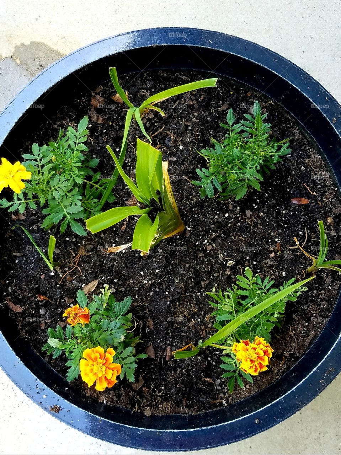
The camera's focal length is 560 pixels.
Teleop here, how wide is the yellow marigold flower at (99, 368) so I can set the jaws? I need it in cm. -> 4 cm
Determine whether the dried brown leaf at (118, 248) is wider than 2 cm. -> no
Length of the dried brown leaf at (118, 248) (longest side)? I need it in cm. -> 4 cm
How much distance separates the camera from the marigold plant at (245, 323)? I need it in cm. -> 65 cm
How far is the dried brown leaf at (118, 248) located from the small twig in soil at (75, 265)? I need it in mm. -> 70 mm
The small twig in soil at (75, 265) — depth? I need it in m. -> 0.75 m
